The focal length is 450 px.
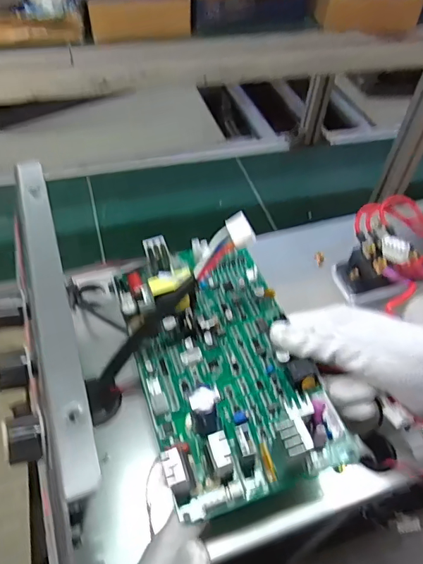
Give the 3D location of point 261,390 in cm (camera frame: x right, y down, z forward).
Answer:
(3.5, 7.6, 31.5)

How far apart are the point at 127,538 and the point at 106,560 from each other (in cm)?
1.9

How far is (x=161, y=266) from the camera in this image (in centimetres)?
35.9

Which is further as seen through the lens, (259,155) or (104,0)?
(259,155)

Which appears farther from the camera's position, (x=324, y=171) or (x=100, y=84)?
(x=324, y=171)

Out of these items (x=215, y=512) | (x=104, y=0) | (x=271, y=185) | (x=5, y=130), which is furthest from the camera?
(x=271, y=185)

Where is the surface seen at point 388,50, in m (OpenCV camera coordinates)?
(0.495, -0.646, 1.255)

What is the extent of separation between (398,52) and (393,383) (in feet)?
4.06

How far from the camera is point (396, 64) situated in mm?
1258

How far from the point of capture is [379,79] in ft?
4.36

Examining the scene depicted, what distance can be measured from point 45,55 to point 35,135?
62.8cm

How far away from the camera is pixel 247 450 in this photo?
11.24 inches

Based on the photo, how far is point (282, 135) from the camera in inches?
46.87

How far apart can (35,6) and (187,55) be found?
202 mm

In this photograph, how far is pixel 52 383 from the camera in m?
0.20

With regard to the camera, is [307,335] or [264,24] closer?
[307,335]

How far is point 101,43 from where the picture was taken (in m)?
0.59

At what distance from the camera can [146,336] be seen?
13.36 inches

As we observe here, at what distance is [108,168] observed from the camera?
1104 mm

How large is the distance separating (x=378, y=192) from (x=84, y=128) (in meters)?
0.74

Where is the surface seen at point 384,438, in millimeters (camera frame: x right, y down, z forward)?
(128, 116, 333)

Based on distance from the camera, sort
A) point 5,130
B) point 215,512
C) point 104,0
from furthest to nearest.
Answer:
point 5,130 → point 104,0 → point 215,512

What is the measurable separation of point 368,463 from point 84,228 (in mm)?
739
